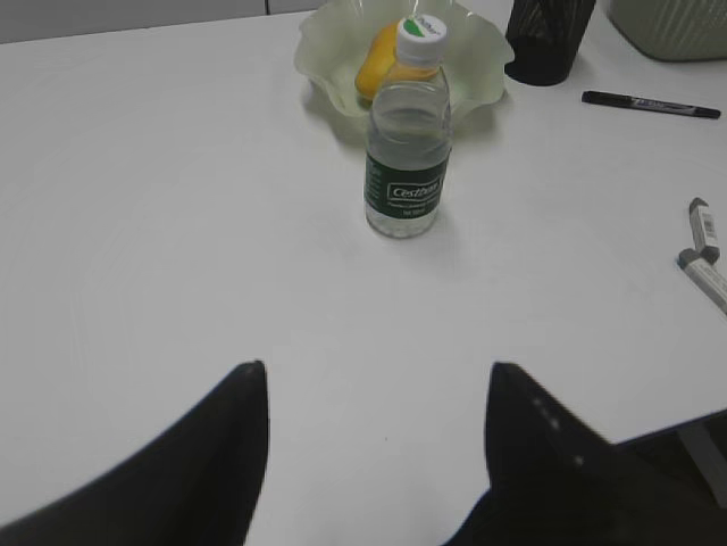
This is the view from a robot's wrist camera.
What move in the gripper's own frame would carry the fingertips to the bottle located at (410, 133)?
0.027 meters to the right, 0.016 meters up, 0.280 meters forward
